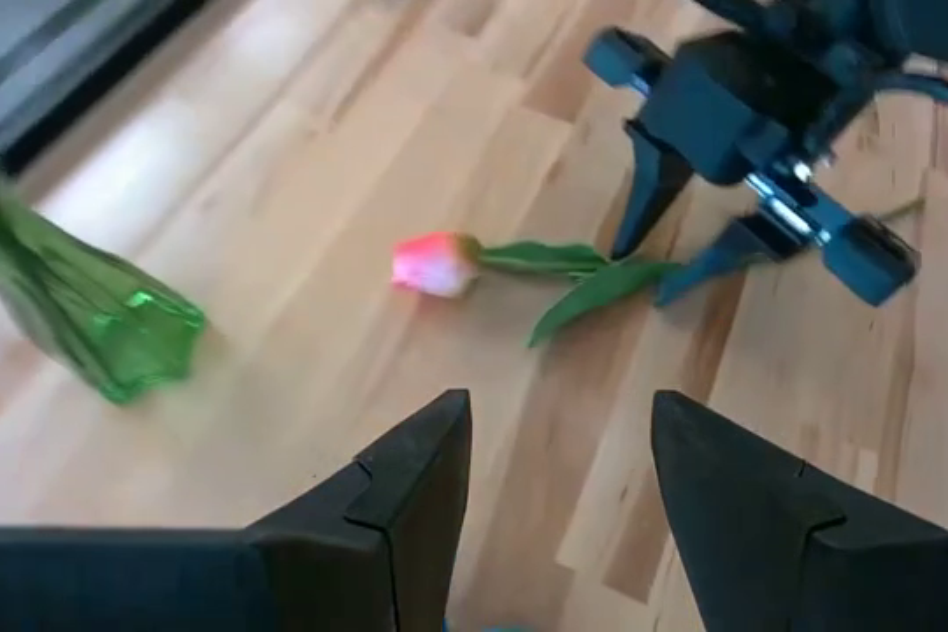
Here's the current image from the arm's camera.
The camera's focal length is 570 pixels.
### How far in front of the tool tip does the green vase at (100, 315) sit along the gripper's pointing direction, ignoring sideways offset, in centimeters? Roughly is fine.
Approximately 14 centimeters.

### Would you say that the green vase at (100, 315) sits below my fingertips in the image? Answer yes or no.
No.

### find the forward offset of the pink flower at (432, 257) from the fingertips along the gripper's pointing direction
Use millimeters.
183 millimeters from the fingertips.

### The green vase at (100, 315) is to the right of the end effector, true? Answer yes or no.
No

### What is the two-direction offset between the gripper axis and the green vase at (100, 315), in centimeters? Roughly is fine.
Move the gripper 20 centimeters to the left and 3 centimeters down.

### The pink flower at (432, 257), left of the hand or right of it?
Pretty sure it's left.

